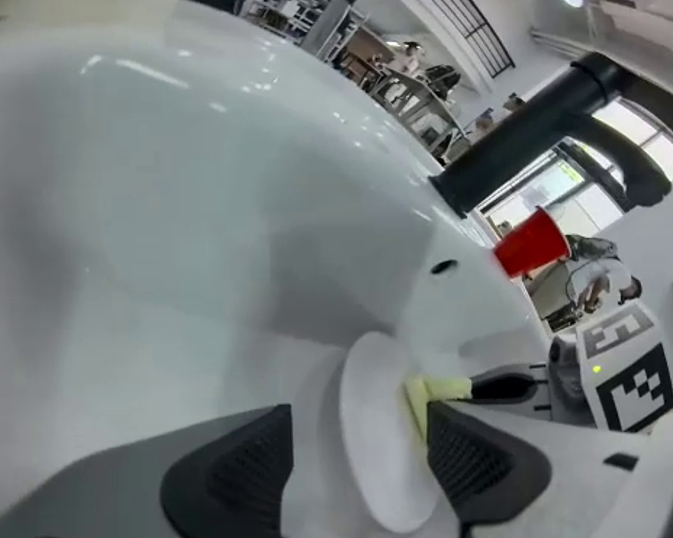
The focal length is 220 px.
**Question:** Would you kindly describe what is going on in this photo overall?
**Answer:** A gripper with dark fingers reaches into a glossy white sink, where there is a white plate. Another gripper, with black and white square markers by it, holds something pale yellow against the plate. A black faucet and a red cup are at the sink's edge, and people and desks can be seen in the room behind.

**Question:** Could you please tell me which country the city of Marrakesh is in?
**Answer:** Marrakesh is in Morocco.

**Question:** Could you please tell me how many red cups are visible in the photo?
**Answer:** There is one red cup visible.

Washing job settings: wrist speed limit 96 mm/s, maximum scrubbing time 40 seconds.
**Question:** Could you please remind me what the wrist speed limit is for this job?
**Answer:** 96 mm/s

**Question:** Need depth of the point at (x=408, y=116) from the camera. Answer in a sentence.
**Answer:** The camera is separated from the point at (x=408, y=116) by 1502 mm.

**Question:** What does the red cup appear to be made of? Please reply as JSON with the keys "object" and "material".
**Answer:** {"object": "red cup", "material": "plastic"}

